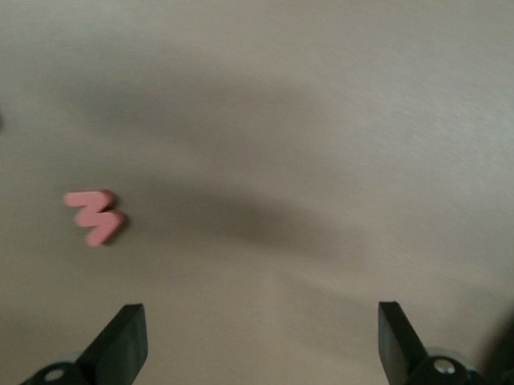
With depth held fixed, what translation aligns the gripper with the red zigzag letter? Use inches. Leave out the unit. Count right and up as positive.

-4.1, 1.2

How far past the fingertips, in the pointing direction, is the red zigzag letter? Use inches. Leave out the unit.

2.9

